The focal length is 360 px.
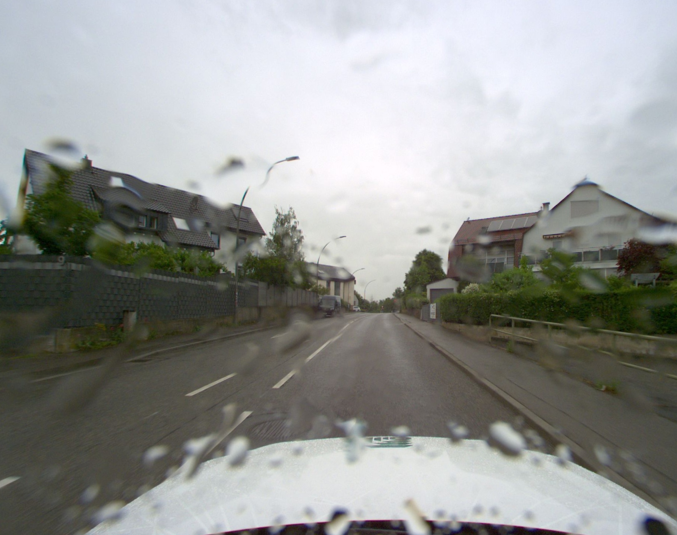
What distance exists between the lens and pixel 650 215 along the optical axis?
80.3 feet

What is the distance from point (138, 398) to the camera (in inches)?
249

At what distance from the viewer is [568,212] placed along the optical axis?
28.1 m

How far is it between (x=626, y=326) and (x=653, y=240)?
1273cm

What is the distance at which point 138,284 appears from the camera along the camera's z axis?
14.1 meters

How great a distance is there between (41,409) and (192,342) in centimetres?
873

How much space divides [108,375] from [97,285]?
4.63 m

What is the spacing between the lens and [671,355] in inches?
381

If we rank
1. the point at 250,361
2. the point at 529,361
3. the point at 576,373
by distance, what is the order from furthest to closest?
1. the point at 250,361
2. the point at 529,361
3. the point at 576,373

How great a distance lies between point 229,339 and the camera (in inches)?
639

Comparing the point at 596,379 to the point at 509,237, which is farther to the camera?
the point at 509,237

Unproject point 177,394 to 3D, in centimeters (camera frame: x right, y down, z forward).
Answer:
(-273, 218, 646)

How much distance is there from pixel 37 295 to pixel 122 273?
8.03 ft

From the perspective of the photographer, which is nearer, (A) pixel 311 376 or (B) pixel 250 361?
(A) pixel 311 376

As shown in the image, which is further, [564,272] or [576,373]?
[564,272]

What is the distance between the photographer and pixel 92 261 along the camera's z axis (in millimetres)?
11947

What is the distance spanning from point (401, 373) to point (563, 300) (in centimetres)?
744

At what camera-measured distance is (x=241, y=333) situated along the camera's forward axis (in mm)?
18518

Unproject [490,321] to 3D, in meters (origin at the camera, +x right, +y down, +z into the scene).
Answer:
(5.29, 1.83, 12.01)

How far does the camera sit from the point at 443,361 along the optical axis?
9.01m

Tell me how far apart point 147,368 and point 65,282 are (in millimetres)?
4123

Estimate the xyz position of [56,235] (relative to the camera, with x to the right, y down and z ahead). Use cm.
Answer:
(-941, -99, 1357)

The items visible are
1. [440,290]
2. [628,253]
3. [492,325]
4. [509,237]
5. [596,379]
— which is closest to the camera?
[596,379]
